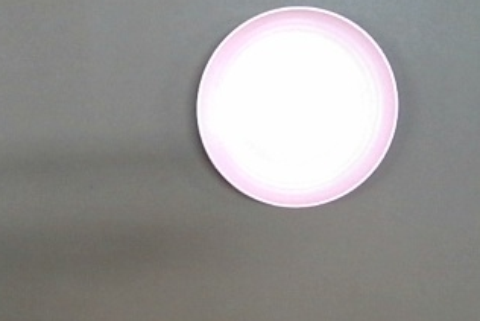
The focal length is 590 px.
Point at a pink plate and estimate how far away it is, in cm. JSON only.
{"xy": [298, 92], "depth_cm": 58.6}
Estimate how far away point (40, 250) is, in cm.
62.8
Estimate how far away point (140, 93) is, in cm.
60.0
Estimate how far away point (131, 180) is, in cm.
61.3
